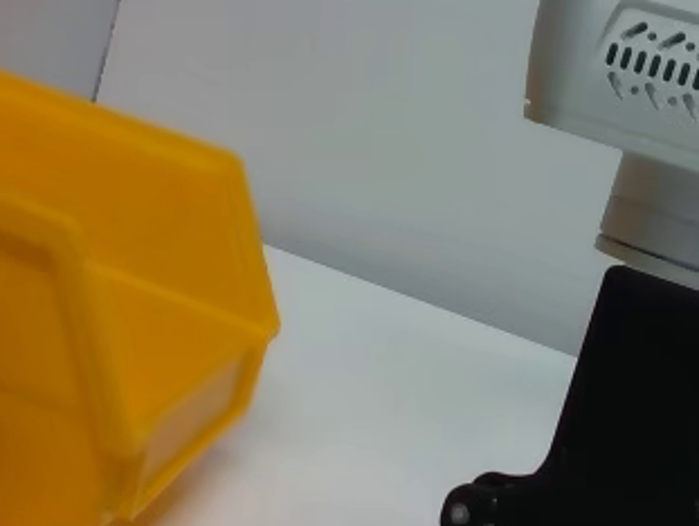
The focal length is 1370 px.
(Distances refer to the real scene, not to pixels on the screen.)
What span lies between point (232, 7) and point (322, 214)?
14.0 centimetres

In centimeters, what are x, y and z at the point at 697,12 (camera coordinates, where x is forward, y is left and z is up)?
(30.5, -7.8, 5.6)

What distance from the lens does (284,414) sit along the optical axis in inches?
24.60

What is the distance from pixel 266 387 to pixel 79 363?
234 millimetres

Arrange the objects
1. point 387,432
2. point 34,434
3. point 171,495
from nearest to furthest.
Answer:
1. point 34,434
2. point 171,495
3. point 387,432

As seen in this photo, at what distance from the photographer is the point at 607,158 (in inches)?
32.02

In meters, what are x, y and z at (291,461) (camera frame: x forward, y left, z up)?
(0.582, 0.024, -0.083)

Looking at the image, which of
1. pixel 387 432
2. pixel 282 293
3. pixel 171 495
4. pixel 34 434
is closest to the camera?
pixel 34 434

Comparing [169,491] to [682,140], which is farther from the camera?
[169,491]

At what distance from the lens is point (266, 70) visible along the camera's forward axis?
2.760 feet

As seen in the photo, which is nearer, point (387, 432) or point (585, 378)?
point (585, 378)

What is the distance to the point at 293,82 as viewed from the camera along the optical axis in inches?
33.06

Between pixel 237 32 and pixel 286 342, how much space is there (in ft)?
0.743

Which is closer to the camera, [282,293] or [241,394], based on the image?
[241,394]

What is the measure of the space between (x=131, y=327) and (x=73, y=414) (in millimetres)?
125

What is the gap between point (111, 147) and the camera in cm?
53.7

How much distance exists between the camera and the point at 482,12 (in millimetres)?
805

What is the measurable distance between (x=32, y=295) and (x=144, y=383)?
0.128 meters

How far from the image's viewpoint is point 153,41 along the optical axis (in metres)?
0.851

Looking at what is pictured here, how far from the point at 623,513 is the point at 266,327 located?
0.700 ft

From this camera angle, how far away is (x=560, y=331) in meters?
0.847

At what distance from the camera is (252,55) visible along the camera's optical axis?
0.841 metres

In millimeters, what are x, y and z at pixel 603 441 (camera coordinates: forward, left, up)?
(357, -65, -46)
